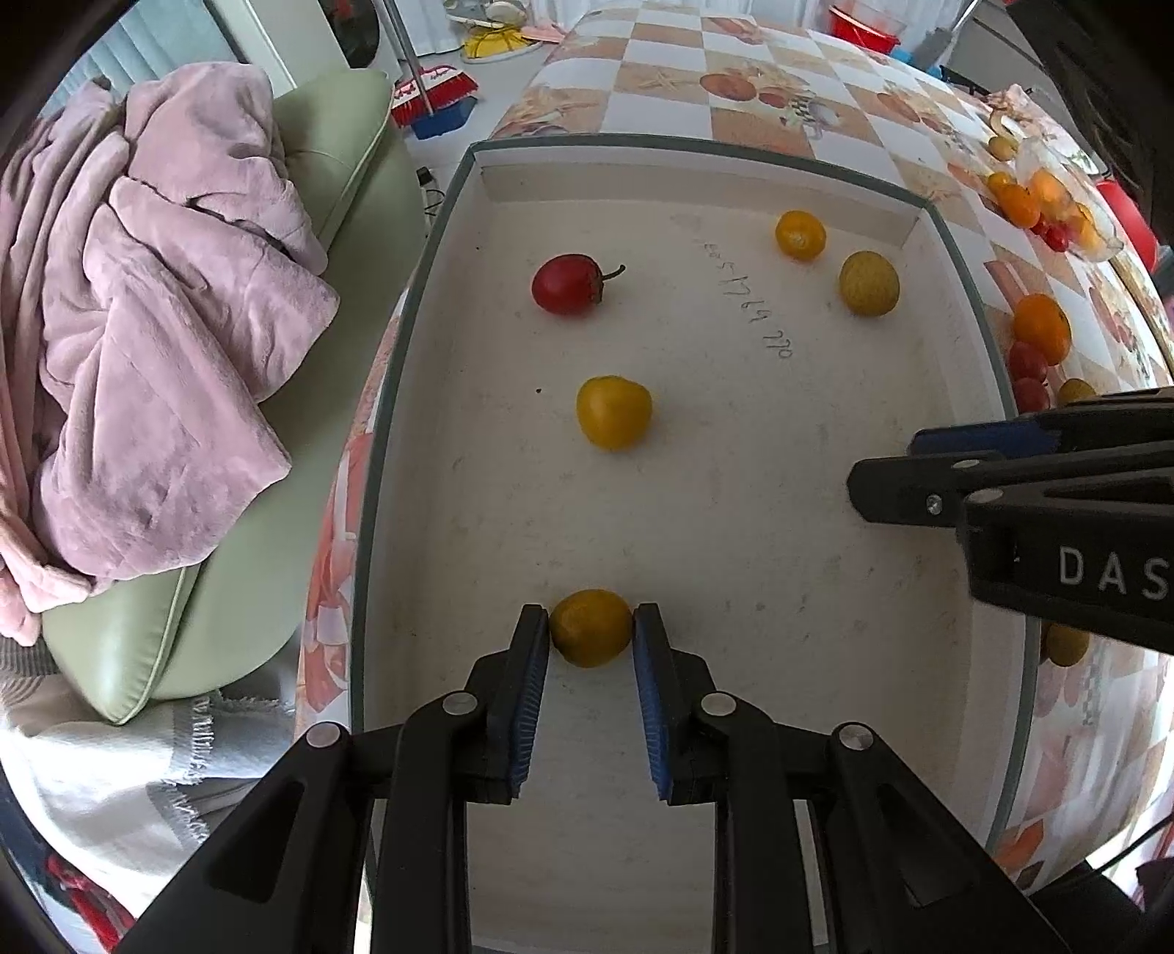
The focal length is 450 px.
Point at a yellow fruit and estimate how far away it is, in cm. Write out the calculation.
Location: (593, 621)
Endpoints: (557, 649), (625, 603)
Apparent size = sqrt((625 - 557)^2 + (649 - 603)^2) = 82 px
Real size: about 2.2 cm
Distance = focal length * real size / apparent size = 450 * 2.2 / 82 = 12.1 cm
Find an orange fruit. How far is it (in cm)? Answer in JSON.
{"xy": [800, 233], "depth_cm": 14.2}
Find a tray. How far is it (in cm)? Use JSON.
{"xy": [817, 614], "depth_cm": 12.6}
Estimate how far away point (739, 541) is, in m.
0.132
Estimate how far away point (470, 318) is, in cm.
15.6
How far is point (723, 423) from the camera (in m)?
0.140
